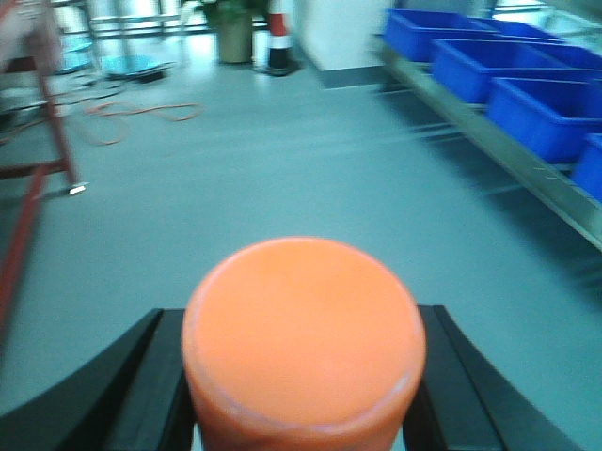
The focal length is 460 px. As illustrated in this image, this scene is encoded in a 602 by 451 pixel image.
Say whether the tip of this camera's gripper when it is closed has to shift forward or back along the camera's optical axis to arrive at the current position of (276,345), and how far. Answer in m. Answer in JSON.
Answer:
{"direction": "back", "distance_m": 0.032}

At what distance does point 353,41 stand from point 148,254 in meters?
1.721

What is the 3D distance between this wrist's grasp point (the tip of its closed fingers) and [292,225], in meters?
1.667

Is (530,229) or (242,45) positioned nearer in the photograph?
(530,229)

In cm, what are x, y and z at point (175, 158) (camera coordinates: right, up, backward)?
(-52.7, 21.9, -216.3)

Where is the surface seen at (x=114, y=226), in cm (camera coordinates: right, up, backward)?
(-66.6, -8.3, -178.2)

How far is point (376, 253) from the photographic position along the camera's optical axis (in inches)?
65.47

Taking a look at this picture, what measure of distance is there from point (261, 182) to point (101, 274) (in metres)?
0.746

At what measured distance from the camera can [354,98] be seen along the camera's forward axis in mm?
2665

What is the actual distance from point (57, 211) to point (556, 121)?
5.885 ft

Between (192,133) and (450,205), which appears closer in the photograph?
(450,205)

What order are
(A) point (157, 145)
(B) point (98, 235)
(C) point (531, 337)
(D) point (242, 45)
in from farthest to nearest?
(D) point (242, 45)
(A) point (157, 145)
(B) point (98, 235)
(C) point (531, 337)

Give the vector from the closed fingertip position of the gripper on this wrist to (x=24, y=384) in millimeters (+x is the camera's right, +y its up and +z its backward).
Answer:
(-714, -457, -1148)

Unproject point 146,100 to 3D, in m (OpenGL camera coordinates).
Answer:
(-0.808, 0.599, -2.645)

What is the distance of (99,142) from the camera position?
2273 millimetres

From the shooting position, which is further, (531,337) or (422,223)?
(422,223)

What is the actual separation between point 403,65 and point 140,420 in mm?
2372

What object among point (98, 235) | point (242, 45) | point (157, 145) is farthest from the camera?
point (242, 45)

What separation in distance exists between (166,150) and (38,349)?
110.6 centimetres

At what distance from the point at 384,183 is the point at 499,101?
0.554 meters

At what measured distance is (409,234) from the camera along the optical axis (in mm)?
1749

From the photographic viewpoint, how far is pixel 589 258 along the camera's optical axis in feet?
5.403

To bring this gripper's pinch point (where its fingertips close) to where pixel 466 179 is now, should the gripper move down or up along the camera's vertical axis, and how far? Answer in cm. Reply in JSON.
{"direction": "up", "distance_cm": 14.1}

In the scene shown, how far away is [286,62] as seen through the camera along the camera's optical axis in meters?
2.926

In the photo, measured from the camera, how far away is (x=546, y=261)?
1.640 metres

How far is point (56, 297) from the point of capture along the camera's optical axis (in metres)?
1.512

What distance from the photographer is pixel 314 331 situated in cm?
9.1
